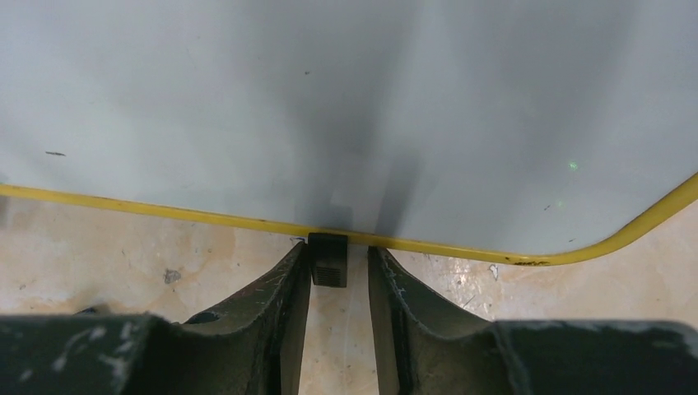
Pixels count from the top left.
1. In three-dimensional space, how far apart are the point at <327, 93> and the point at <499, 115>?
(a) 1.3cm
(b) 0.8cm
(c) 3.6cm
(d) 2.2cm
c
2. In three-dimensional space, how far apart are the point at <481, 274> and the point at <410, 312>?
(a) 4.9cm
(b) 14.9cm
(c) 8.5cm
c
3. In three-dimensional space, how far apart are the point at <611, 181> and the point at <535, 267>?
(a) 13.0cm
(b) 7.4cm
b
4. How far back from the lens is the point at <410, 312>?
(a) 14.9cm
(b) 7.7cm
b
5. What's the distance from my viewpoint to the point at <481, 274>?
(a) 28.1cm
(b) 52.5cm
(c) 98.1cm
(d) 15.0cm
d
